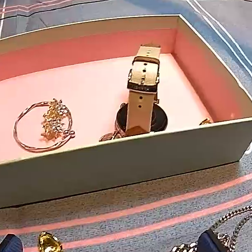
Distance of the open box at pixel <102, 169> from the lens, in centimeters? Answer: About 14.6 cm.
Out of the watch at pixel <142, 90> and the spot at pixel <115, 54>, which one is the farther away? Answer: The spot at pixel <115, 54>.
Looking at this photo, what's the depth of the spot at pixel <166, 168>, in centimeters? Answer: About 16.3 cm.
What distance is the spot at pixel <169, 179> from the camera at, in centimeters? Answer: About 17.2 cm.
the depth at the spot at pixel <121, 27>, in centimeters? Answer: About 23.7 cm.
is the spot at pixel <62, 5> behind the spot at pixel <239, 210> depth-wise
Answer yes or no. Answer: Yes.
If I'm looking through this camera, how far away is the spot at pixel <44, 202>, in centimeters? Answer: About 15.9 cm.
